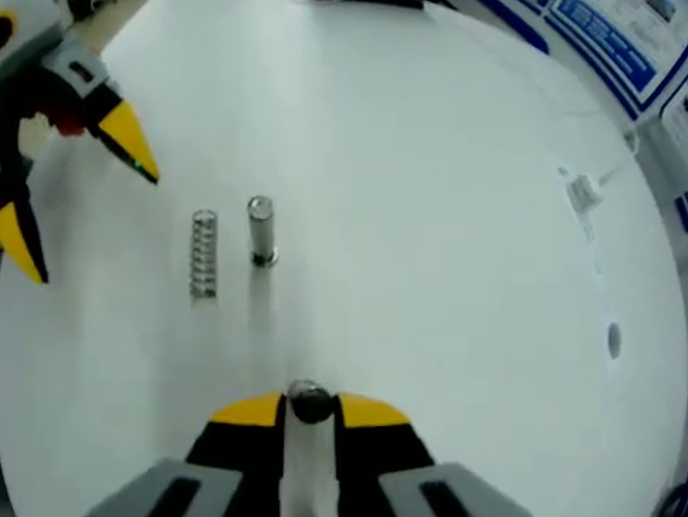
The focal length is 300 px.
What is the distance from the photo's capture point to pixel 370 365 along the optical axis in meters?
0.17

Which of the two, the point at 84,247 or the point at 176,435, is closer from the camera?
the point at 176,435

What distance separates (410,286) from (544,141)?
30.9 centimetres

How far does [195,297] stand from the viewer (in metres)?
0.16

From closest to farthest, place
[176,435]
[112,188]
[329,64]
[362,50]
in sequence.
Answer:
[176,435] → [112,188] → [329,64] → [362,50]

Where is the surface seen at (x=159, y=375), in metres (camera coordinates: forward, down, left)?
(0.135, 0.067, 0.102)

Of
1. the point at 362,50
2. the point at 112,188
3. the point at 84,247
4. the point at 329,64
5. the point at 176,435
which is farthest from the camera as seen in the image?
the point at 362,50

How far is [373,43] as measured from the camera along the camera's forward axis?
0.30 m

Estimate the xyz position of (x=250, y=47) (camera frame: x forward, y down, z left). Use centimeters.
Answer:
(25.8, -23.4, 9.7)

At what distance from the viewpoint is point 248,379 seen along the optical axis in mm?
147

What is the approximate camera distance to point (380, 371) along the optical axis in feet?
0.54

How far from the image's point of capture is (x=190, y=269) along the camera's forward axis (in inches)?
6.23

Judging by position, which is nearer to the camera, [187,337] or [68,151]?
[187,337]

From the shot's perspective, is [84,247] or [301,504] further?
[84,247]

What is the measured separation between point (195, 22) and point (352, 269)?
0.40 metres

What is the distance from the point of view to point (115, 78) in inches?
8.25

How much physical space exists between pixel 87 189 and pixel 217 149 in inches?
4.42

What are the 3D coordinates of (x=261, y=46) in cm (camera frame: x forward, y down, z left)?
(26.1, -23.6, 8.5)

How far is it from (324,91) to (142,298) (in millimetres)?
228

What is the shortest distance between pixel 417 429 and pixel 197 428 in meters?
0.13

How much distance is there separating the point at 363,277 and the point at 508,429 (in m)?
0.16

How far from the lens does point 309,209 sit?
19.4cm

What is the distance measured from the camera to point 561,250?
0.24m
